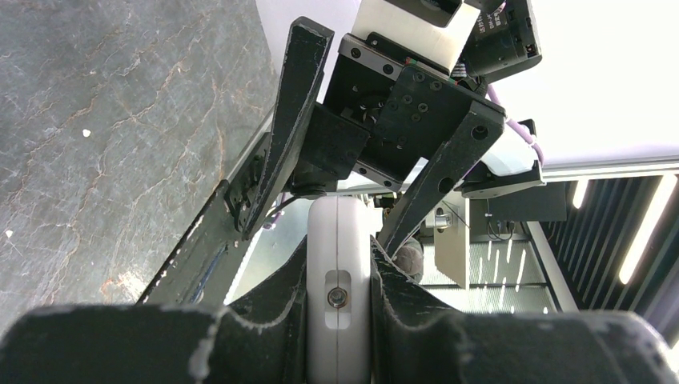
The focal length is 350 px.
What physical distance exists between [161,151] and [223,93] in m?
0.171

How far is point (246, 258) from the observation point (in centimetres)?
53.5

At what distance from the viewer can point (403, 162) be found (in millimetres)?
224

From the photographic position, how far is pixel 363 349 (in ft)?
0.272

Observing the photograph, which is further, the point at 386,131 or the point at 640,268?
the point at 640,268

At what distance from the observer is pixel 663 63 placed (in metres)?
0.679

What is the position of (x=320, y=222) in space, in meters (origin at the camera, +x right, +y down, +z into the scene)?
(-0.006, 0.008, 0.091)

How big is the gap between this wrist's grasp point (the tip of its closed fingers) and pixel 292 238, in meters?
0.604

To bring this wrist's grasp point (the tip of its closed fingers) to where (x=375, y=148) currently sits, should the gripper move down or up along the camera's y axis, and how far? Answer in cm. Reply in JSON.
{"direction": "up", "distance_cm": 4.8}

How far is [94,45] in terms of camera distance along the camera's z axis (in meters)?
0.302

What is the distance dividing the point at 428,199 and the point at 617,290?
3.908m

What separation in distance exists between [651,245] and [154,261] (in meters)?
3.544

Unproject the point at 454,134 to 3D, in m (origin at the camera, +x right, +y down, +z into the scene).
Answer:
(0.057, -0.030, 0.179)

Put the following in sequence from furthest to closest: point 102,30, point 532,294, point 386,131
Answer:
point 532,294 → point 102,30 → point 386,131

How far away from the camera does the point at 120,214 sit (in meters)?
0.317

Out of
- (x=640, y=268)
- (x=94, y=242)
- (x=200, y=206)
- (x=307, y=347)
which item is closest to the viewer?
(x=307, y=347)

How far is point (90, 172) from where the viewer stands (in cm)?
29.1

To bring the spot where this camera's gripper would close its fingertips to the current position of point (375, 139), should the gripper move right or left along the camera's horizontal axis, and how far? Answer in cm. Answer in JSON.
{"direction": "right", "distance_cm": 2.1}

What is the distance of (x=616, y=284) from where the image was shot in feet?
10.307

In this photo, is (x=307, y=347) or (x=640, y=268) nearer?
(x=307, y=347)

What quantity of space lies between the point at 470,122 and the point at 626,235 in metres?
3.722

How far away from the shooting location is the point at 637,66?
0.687 meters

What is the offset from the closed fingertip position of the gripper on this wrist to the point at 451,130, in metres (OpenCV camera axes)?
(0.062, -0.055, 0.045)

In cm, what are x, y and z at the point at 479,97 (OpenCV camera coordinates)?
(7.0, -5.0, 17.9)

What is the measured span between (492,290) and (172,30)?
480.3cm

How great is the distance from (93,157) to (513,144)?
0.442 m

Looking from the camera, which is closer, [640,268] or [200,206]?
[200,206]
